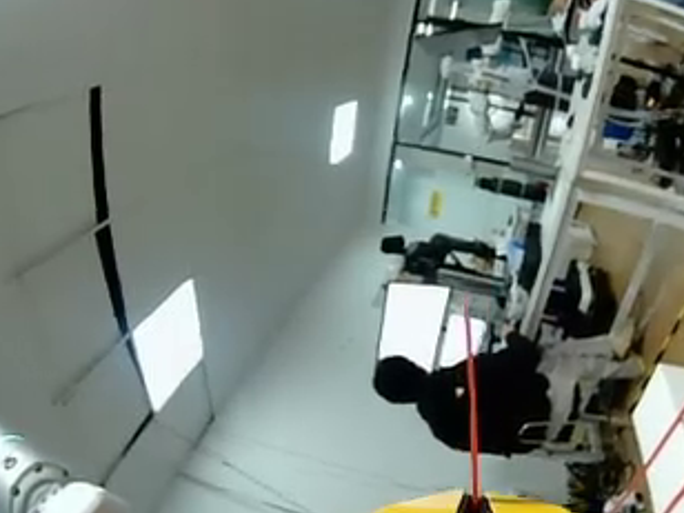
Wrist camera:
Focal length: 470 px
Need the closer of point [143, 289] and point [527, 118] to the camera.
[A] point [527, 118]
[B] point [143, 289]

B

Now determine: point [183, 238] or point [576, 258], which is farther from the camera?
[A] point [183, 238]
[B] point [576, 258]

B

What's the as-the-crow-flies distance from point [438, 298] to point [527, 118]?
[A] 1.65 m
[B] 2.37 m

A

